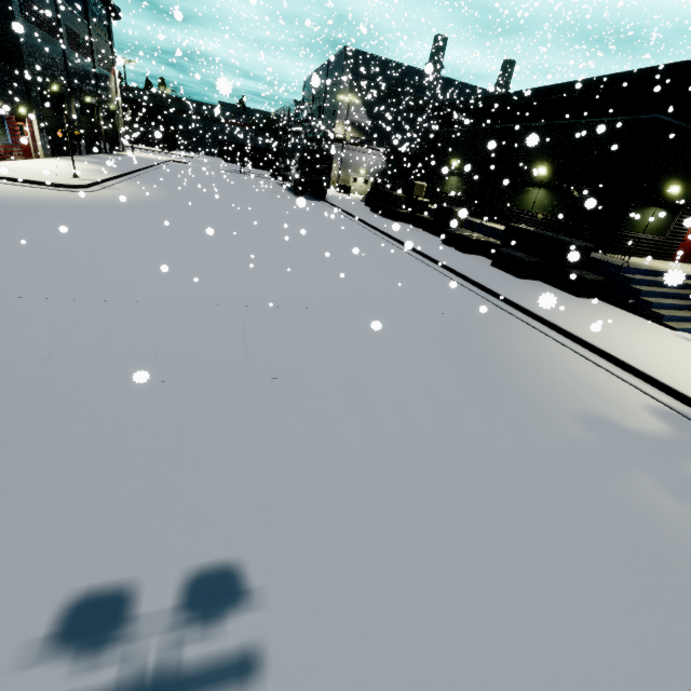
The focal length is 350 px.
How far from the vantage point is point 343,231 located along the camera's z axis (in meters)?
19.3

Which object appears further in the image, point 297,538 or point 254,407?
point 254,407

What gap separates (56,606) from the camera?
2.52 meters

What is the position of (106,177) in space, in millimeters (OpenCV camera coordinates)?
(-14330, -10060, 20703)

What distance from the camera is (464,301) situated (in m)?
11.1

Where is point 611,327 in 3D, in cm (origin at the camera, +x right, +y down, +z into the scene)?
(791, -53, 1027)

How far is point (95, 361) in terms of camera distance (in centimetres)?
519

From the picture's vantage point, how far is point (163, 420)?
4.33 m

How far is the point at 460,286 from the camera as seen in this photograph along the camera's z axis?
41.8ft

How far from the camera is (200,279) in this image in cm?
899

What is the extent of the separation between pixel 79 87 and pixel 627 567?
45.7 m

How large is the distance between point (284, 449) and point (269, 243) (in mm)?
11203

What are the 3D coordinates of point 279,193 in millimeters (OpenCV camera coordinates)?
(-6141, -14029, 31953)

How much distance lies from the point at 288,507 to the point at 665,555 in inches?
163

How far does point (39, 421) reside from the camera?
4.00 metres

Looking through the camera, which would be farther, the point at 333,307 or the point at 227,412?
the point at 333,307

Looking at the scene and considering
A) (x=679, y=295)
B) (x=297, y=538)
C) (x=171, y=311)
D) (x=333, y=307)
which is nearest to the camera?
(x=297, y=538)

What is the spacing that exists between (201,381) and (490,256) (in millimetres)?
16145

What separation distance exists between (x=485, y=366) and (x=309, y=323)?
12.7 ft

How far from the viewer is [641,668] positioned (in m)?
2.78

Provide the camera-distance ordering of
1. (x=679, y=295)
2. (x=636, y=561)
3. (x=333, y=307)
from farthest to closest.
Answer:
1. (x=679, y=295)
2. (x=333, y=307)
3. (x=636, y=561)

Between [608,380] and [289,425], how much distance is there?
282 inches

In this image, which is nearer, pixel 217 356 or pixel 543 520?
pixel 543 520
